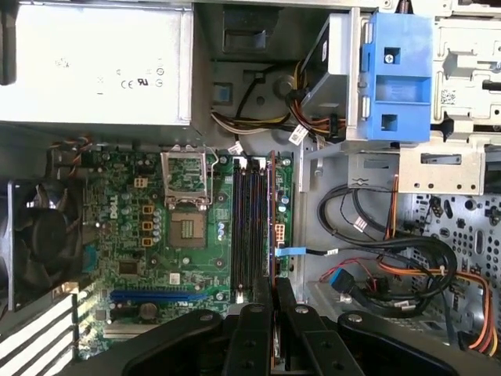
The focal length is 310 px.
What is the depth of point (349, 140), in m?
0.212
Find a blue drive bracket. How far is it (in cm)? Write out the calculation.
Location: (394, 74)
Edges: (362, 76), (431, 78)
Apparent size = sqrt((431 - 362)^2 + (78 - 76)^2) = 69 px
Real size: about 4.5 cm
Depth = focal length * real size / apparent size = 310 * 4.5 / 69 = 20.2 cm
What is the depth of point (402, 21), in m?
0.199
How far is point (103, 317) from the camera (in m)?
0.354
